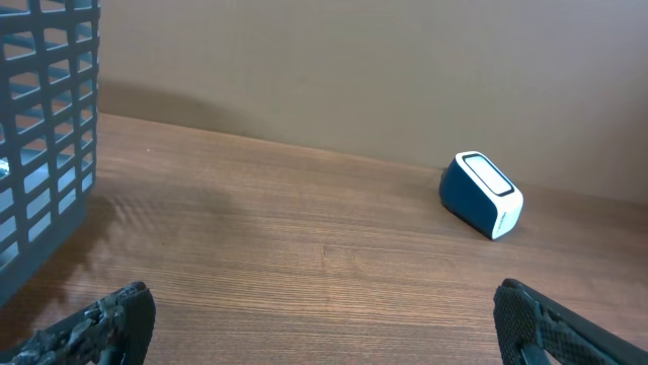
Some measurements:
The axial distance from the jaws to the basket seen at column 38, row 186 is 14.0 centimetres.
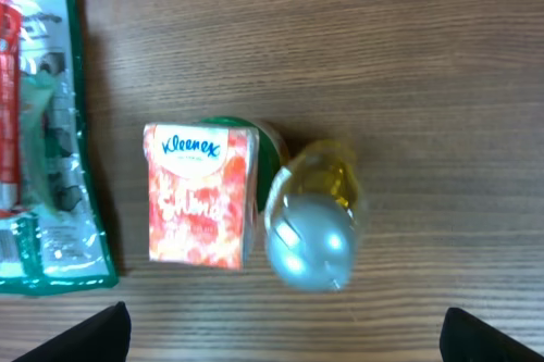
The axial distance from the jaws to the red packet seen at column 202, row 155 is 9.3 centimetres.
